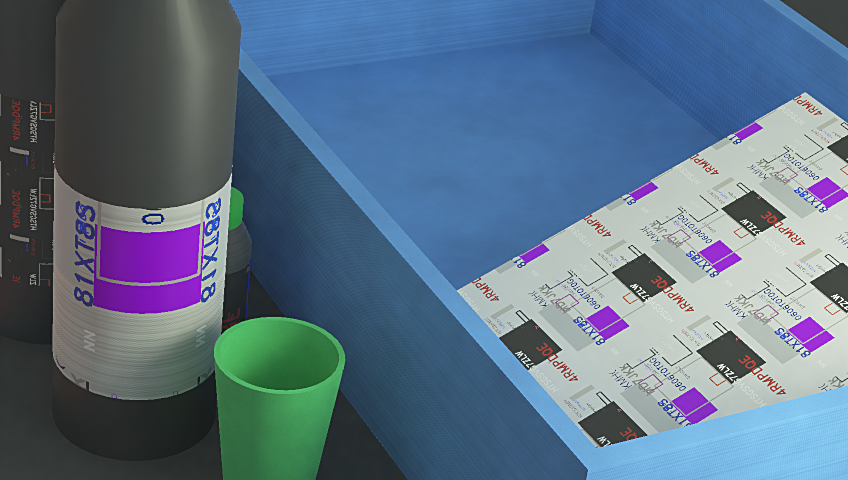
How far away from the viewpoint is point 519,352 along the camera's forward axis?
1.037 metres

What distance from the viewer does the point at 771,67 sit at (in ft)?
4.253

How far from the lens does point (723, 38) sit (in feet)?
4.394

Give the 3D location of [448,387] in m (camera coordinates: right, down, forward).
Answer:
(0.012, 0.074, 0.941)

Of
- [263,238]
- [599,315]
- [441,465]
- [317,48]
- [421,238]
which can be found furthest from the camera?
[317,48]

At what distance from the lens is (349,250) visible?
102.1 centimetres

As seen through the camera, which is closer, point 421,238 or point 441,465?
point 441,465

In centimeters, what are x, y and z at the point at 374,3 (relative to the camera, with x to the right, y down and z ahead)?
(-3.6, -17.3, 138.1)

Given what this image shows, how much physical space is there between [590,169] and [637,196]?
19.8 centimetres

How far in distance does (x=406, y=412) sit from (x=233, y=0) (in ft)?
1.441

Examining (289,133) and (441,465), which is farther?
(289,133)

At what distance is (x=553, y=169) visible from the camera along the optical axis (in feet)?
4.263

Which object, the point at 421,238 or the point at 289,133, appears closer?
the point at 289,133

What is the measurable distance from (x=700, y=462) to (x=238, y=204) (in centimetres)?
31.3

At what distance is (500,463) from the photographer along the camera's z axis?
0.905 meters

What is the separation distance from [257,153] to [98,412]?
0.210 metres

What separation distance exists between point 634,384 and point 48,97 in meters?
0.344

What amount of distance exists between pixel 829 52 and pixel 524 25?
0.291m

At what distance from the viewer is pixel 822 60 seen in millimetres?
1247

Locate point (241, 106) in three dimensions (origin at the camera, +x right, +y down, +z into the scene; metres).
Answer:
(-0.109, -0.080, 1.126)

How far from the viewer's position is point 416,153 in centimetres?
129.7

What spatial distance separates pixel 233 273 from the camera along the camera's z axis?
1052 mm

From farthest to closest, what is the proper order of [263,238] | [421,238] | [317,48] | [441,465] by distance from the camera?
[317,48] > [421,238] > [263,238] > [441,465]
